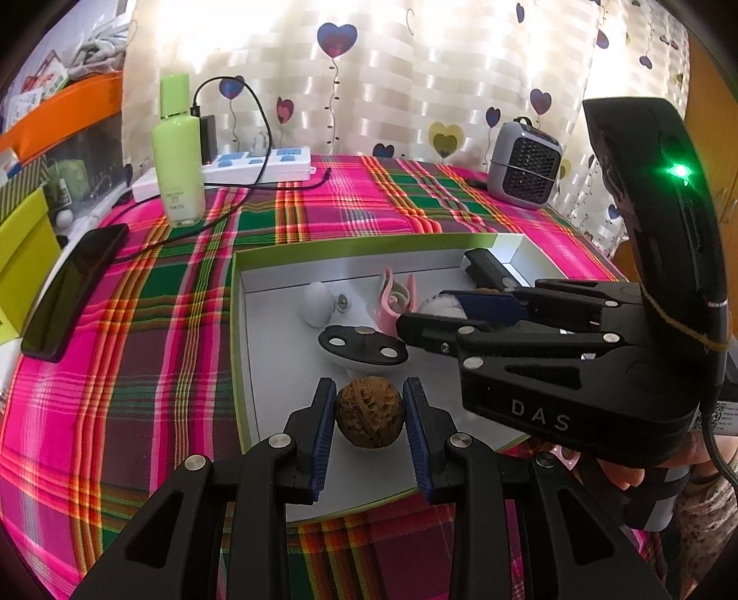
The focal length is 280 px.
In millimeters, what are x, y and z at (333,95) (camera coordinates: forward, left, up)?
(360, 58, 356)

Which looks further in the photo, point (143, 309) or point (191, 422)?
point (143, 309)

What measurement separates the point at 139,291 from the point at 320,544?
0.210 metres

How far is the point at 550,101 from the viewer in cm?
39.2

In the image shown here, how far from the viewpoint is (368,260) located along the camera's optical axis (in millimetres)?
194

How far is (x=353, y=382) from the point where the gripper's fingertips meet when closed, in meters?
0.020

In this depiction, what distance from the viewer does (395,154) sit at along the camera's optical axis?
1.506 ft

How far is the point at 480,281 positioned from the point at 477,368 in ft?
0.439

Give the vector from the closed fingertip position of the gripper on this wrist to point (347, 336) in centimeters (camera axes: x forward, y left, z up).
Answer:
(1.6, 1.1, 2.3)

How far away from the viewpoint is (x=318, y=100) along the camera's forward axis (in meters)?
0.364

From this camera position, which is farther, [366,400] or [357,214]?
[357,214]

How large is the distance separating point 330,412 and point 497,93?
2.011 ft

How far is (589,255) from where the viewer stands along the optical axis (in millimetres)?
328

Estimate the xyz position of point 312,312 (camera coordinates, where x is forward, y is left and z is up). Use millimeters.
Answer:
(157, 32, 1)

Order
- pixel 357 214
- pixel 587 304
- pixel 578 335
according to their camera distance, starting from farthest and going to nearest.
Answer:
pixel 357 214 > pixel 587 304 > pixel 578 335

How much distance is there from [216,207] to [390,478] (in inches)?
11.94

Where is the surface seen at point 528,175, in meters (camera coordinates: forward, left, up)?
(0.340, -0.239, 0.207)

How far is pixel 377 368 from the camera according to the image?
0.134 m

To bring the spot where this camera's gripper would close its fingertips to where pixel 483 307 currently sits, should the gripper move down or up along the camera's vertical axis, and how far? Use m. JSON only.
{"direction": "up", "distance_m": 0.039}

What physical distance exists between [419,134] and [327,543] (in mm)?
589

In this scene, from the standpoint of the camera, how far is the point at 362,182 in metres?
0.343

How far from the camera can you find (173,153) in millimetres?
177

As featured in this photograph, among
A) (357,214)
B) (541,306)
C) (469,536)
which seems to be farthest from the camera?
(357,214)

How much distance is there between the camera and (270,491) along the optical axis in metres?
0.056

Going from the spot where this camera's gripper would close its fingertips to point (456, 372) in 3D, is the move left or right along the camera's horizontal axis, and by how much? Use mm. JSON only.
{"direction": "right", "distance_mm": 52}

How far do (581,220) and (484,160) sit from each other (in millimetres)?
505

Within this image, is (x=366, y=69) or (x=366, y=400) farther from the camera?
(x=366, y=69)
